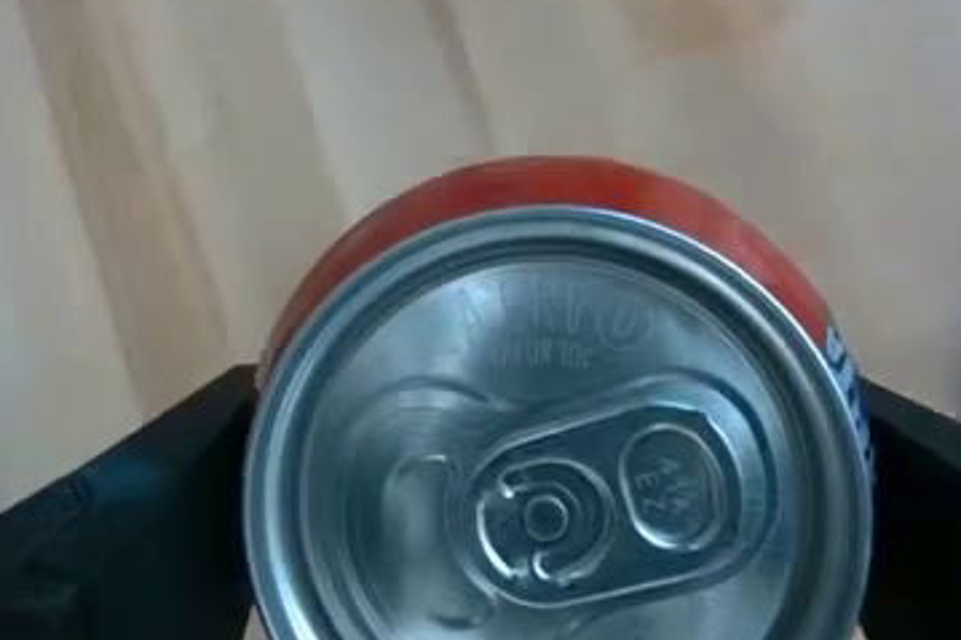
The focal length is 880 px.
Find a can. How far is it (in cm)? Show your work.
Position in the image: (558, 469)
Opposite edges: (250, 455), (865, 455)
Apparent span = 865 - 250 = 615 px
Physical span: about 5.5 cm
Distance = focal length * physical span / apparent span = 880 * 5.5 / 615 = 7.9 cm
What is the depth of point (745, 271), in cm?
7.6
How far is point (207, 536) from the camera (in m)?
0.080
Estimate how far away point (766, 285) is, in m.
0.077
